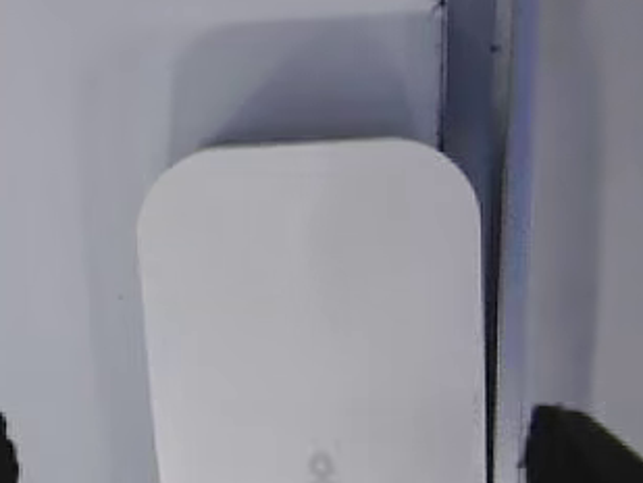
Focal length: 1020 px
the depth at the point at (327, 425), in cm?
19.0 centimetres
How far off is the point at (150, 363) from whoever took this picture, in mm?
187 millimetres
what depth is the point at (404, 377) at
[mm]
189 millimetres
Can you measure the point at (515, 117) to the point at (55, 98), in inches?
3.7 inches
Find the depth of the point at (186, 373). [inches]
7.4 inches
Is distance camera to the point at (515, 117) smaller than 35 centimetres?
yes
